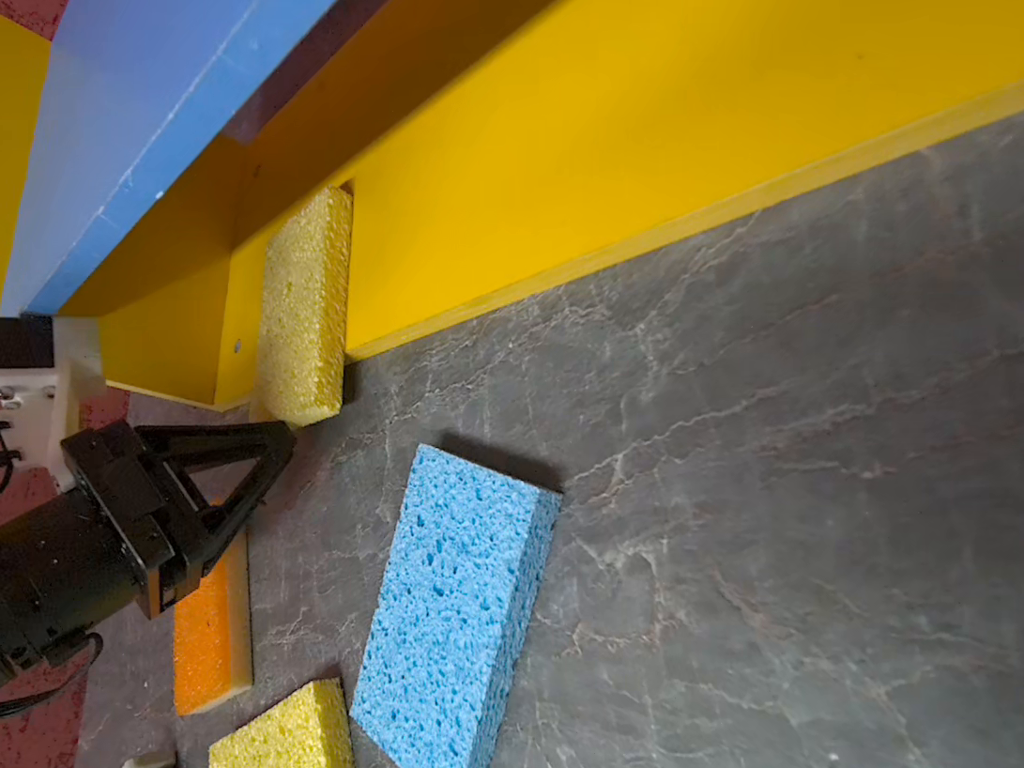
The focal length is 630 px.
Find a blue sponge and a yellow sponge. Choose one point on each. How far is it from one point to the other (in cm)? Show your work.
Blue sponge: at (475, 526), depth ≈ 24.9 cm
Yellow sponge: at (313, 244), depth ≈ 35.5 cm
Offset in the image plane ≈ 16.4 cm
Depth offset = 35.5 - 24.9 = 10.6 cm
Straight-line distance = sqrt(offset in the image plane^2 + depth offset^2) = sqrt(16.4^2 + 10.6^2) = 19.5 cm
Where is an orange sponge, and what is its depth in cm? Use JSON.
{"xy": [212, 651], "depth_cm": 38.3}
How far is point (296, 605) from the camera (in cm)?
36.1
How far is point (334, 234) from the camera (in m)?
0.350
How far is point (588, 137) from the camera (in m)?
0.239
